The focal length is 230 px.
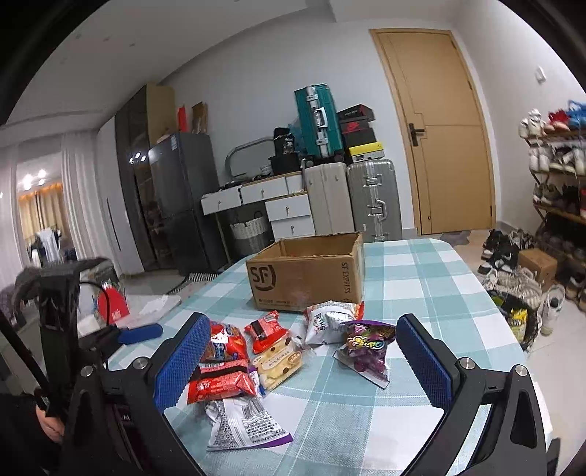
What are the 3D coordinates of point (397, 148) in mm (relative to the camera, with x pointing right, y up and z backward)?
(951, 1066, -1966)

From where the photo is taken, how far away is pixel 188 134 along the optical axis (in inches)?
77.41

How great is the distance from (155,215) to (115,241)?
4.067ft

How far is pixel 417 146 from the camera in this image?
1.902 metres

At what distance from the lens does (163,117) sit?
215.0cm

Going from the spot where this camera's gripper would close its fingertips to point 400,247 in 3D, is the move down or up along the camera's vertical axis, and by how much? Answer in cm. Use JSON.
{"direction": "up", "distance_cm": 5.6}

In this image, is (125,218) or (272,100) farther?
(125,218)

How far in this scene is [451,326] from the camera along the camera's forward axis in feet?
0.971

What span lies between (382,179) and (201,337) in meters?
1.730

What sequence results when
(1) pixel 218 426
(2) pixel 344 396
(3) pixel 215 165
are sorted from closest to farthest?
(1) pixel 218 426, (2) pixel 344 396, (3) pixel 215 165

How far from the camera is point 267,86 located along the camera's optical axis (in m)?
1.996

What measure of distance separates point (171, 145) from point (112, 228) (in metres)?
1.973

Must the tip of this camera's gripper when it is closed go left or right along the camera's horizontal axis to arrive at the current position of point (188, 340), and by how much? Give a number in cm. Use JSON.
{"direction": "left", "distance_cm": 5.3}

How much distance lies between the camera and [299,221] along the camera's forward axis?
1914mm

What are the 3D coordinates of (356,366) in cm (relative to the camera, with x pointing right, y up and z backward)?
(7.3, -15.4, -27.4)

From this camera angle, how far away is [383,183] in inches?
62.55

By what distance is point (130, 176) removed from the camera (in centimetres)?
230.6

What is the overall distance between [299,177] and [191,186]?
117.3cm

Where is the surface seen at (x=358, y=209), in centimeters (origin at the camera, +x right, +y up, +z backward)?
(43.0, 34.6, -172.0)

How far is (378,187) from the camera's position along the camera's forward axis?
5.276 feet

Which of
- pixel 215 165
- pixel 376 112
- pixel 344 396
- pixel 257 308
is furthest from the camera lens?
pixel 215 165

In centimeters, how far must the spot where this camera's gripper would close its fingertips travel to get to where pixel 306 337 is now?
20.6

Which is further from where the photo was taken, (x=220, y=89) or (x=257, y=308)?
(x=220, y=89)

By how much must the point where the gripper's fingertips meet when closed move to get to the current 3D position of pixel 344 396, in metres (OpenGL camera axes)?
(0.049, -0.141, -0.107)

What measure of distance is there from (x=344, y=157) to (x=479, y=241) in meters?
1.516

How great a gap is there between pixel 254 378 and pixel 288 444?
0.313 feet
